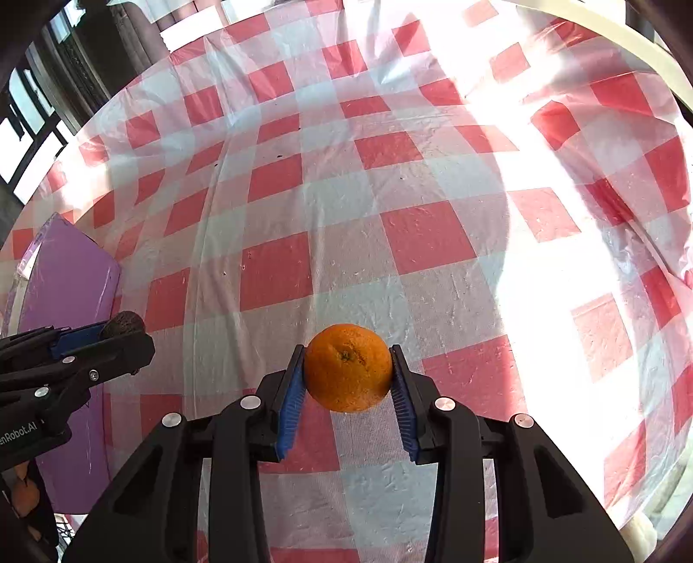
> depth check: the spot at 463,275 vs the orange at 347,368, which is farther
the spot at 463,275
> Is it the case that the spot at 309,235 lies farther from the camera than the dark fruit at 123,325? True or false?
true
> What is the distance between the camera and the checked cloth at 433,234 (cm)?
roughly 17.9 centimeters
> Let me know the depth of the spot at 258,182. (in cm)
roughly 24.2 centimeters
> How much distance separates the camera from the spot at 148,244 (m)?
roughly 0.241 meters
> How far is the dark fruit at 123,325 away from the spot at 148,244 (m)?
roughly 0.194 meters
